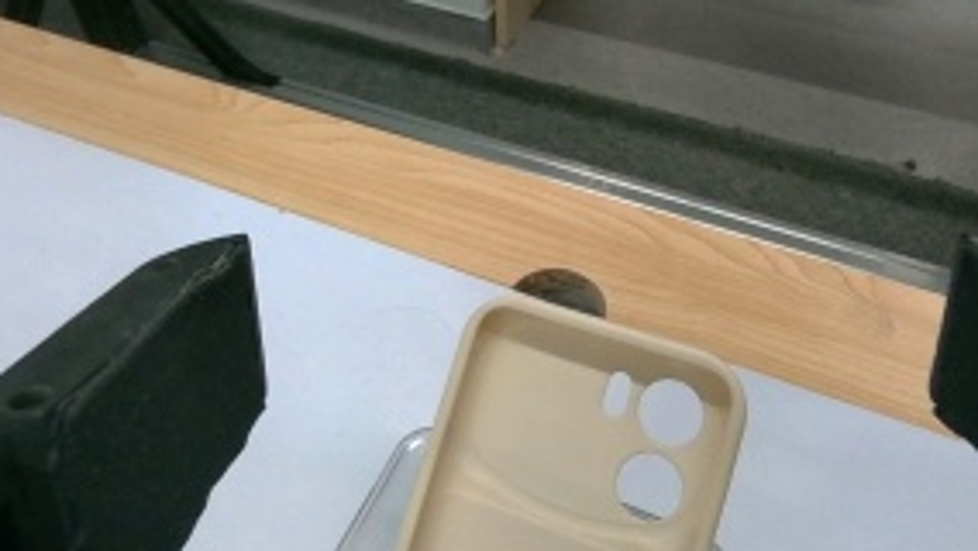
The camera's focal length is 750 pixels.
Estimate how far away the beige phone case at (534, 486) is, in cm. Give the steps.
Real span: about 8.0 cm
Opposite edges: (429, 455), (709, 539)
Span in pixels = sqrt((709 - 429)^2 + (539 - 455)^2) = 292 px
Distance = focal length * real span / span in pixels = 750 * 8.0 / 292 = 20.5 cm
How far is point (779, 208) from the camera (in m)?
1.302
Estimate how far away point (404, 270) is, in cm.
36.1
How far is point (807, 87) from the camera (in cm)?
153.6
